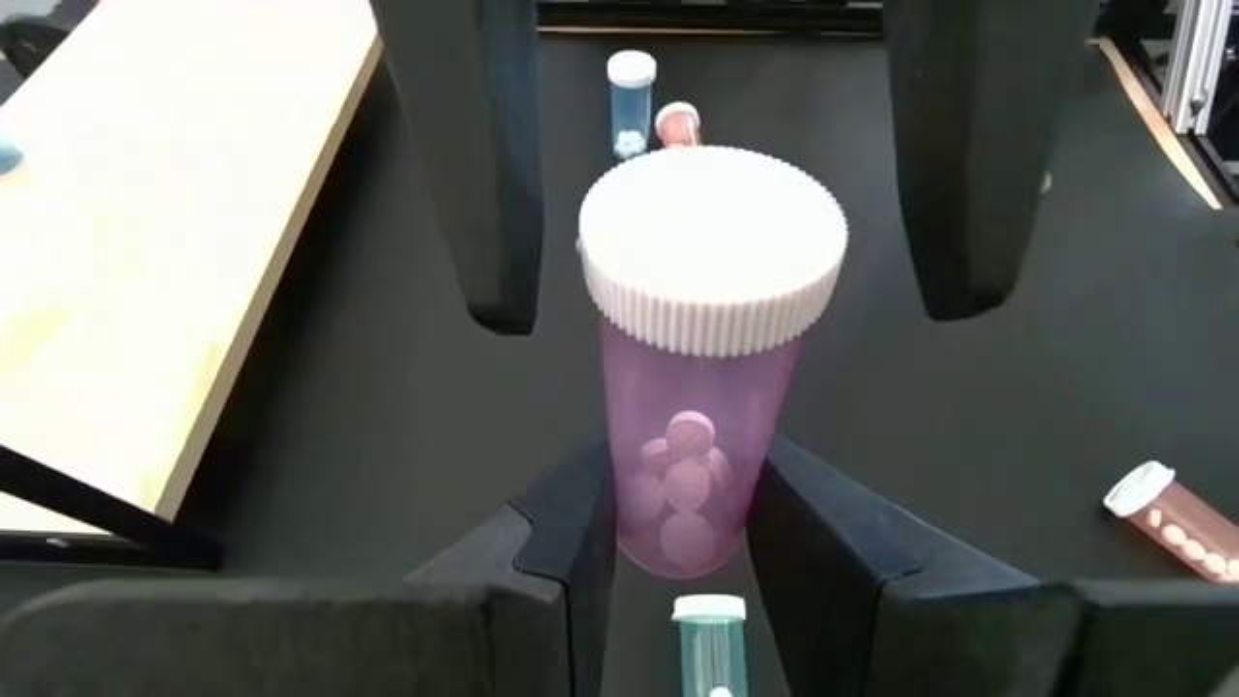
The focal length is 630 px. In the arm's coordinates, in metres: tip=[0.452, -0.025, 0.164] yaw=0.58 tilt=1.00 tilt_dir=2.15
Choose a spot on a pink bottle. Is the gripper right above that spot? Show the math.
Pink bottle: pixel (711, 244)
Where the gripper would land: (682, 463)
Offset right in the image ≈ -0.001 m
Offset up in the image ≈ -0.004 m
Image right, in the arm's axes = (cos(yaw), sin(yaw)) = (cos(0.58), sin(0.58)) = (0.836, 0.548)
Image up, in the arm's axes = (-sin(yaw), cos(yaw)) = (-0.548, 0.836)
Move = offset right * image right + offset up * image up = -0.001 * (0.836, 0.548) + (-0.004) * (-0.548, 0.836) = (0.001, -0.004) m
New position = tip + move = (0.452, -0.025) + (0.001, -0.004) = (0.453, -0.029) m
Distance to move = sqrt(0.001^2 + (-0.004)^2) = 0.004 m
Lined up (within 0.02 m)? 0.004 < 0.02, so yes
